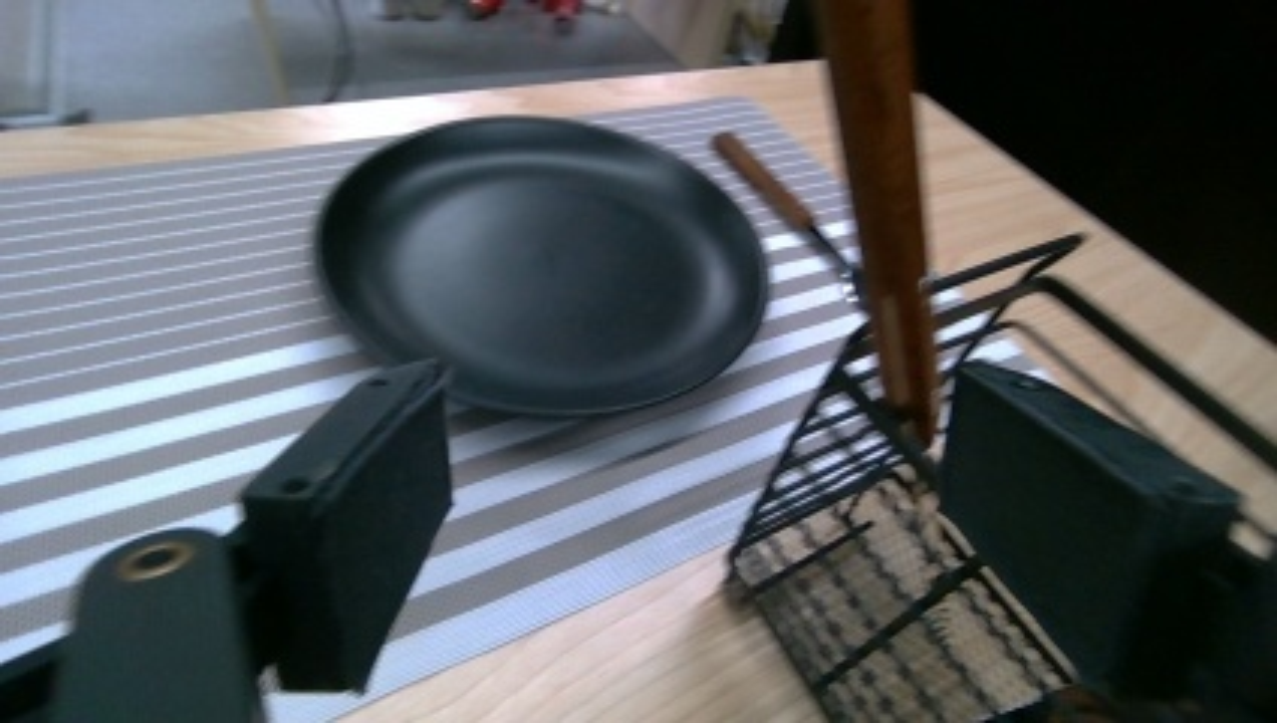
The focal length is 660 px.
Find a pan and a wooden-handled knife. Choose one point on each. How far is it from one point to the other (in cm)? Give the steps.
Pan: at (537, 257), depth ≈ 32.4 cm
Wooden-handled knife: at (899, 269), depth ≈ 11.6 cm
Gap across the image ≈ 10.3 cm
Depth gap = 32.4 − 11.6 = 20.8 cm
Straight-line distance = √(gap across the image² + depth gap²) = √(10.3² + 20.8²) = 23.2 cm
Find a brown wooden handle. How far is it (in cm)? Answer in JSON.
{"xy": [730, 146], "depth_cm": 42.3}
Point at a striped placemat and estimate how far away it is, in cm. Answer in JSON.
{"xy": [179, 353], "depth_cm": 26.2}
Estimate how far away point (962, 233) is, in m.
0.422
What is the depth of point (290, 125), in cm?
37.9
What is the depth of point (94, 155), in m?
0.334
